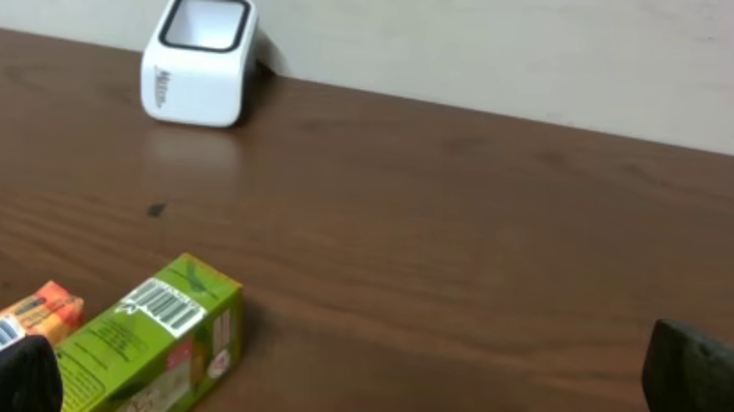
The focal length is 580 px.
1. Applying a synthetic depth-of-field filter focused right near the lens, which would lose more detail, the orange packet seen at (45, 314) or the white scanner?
The white scanner.
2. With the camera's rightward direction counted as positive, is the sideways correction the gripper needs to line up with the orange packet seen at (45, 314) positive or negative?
Negative.
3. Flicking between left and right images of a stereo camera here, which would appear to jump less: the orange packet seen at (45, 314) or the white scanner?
The white scanner.
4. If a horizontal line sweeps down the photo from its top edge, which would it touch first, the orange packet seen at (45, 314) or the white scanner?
The white scanner.
